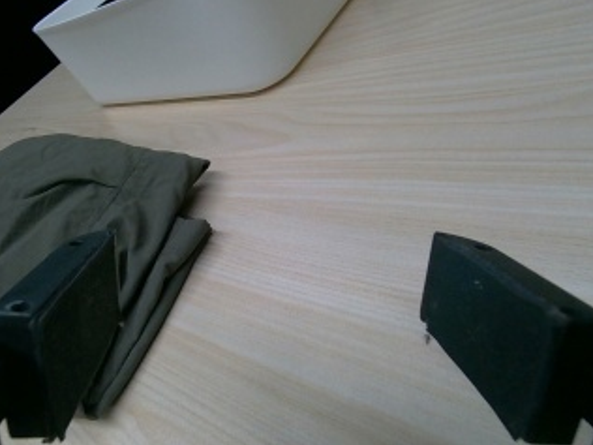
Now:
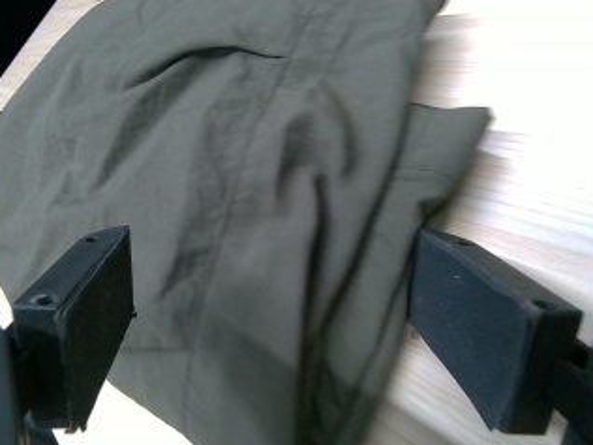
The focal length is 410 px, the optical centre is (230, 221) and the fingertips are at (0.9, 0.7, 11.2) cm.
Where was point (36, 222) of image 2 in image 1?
out of view
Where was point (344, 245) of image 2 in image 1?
[129, 286]
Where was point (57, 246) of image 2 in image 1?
out of view
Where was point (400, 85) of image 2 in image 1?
[170, 206]
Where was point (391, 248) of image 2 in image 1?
[152, 289]
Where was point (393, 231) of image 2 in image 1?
[154, 280]
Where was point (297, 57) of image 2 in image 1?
[125, 188]
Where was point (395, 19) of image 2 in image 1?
[173, 173]
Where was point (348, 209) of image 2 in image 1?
[134, 267]
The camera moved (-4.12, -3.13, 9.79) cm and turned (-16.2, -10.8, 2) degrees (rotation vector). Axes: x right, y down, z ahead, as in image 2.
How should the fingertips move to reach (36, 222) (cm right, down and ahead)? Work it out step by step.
Same point in image 1: out of view, so can't triangulate
Depth by eye ≈ 17.9 cm
Right of the camera = (x − centre x) × depth / focal length = (36 − 230) × 17.9 / 410 = -8.5 cm
Down from the camera = (y − centre y) × depth / focal length = (222 − 221) × 17.9 / 410 = 0.0 cm
Offset = (right, down, depth) − fingertips = (-8.5, 0.0, 17.9) − (0.9, 0.7, 11.2) = (-9.4, -0.7, 6.7) cm
If I closed now, would that point be between the fingertips? no
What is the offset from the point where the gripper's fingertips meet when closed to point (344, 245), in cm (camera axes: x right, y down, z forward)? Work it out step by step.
Same point in image 1: (129, 286)
Lens distortion: small
Without the rotation = (129, 286) rotated by (16.2, 10.8, -2) degrees = (209, 171)
Shift in x = 209 − 344 = -135 px
Pixels from centre = 209 − 230 = -21 px
Depth = (focal length × move right − pixels from centre × move ahead) / shift = (410 × (-4.12) − (-21) × 9.79) / (-135) = (-1689.2 − (-205.59)) / (-135) = -1483.61 / (-135) = 11.0 cm
Right of the camera = (x − centre x) × depth / focal length = (344 − 230) × 11.0 / 410 = 3.1 cm
Down from the camera = (y − centre y) × depth / focal length = (245 − 221) × 11.0 / 410 = 0.6 cm
Offset = (right, down, depth) − fingertips = (3.1, 0.6, 11.0) − (0.9, 0.7, 11.2) = (2.2, -0.1, -0.2) cm
If I closed now, would that point be between the fingertips? maybe
